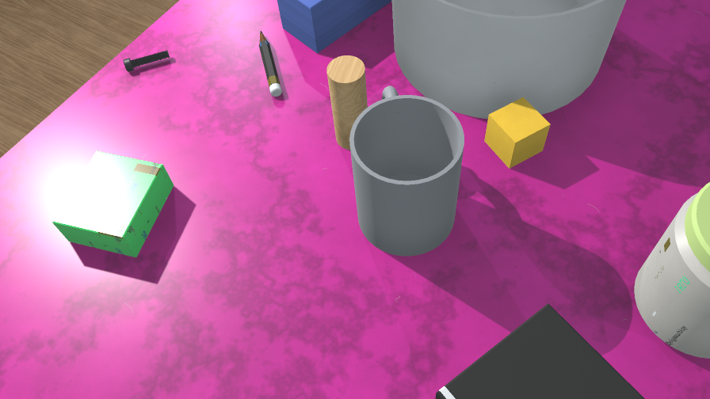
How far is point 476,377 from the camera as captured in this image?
0.758 feet

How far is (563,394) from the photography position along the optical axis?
0.741ft

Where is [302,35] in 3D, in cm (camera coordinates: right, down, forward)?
(-5.0, -15.8, 61.9)

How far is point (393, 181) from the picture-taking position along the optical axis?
1.364 feet

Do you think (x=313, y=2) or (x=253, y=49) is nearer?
(x=313, y=2)

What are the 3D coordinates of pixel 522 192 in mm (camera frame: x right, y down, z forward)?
(135, -5, 519)

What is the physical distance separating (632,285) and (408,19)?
0.270 meters

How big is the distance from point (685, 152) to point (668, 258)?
170 mm

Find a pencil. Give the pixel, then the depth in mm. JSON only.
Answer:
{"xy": [269, 66], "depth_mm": 601}

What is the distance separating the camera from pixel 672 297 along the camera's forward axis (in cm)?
40.6

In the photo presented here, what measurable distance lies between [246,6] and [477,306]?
39.4 cm

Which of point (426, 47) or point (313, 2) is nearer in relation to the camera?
point (426, 47)

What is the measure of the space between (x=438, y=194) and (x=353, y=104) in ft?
0.383

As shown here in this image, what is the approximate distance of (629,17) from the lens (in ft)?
2.036

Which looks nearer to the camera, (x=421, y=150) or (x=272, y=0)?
(x=421, y=150)

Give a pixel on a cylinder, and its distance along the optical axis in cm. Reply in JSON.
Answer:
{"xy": [346, 94], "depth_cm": 49.5}

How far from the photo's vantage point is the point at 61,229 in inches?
19.79

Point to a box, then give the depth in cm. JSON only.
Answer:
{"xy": [114, 203], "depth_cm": 50.0}

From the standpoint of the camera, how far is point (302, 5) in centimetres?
58.2

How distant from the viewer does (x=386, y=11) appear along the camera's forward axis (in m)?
0.647

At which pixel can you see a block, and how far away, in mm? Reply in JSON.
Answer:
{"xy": [516, 132], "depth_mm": 509}
